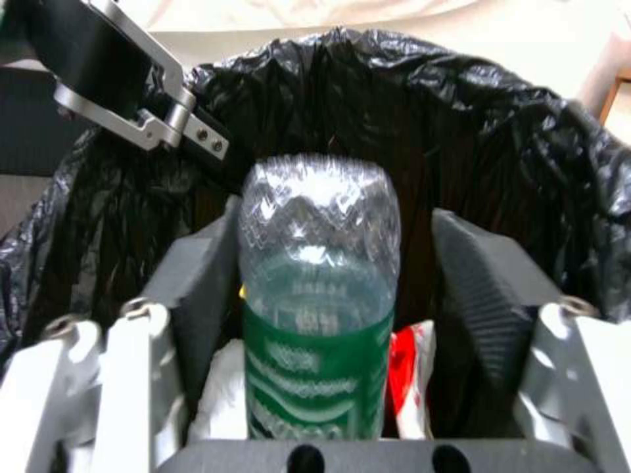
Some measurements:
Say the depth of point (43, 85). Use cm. about 43.9 cm
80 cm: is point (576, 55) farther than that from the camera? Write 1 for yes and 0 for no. 0
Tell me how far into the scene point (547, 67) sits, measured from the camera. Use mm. about 573 mm
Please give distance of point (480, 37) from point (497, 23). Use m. about 0.035 m
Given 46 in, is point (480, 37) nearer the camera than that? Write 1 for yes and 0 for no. 1
